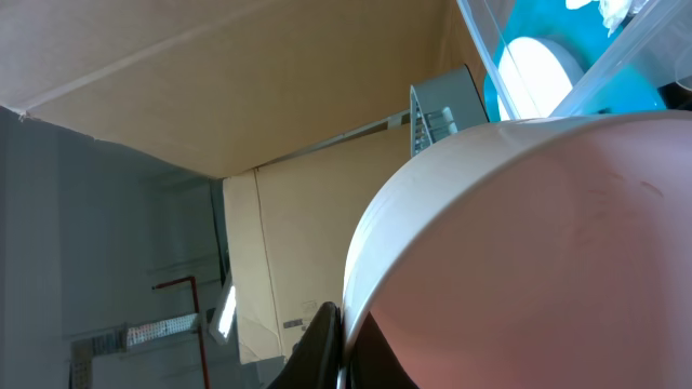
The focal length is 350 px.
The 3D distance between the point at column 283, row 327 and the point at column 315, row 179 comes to 50cm.
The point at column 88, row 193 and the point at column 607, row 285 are 328cm apart.
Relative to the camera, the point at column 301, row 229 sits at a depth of 120cm.
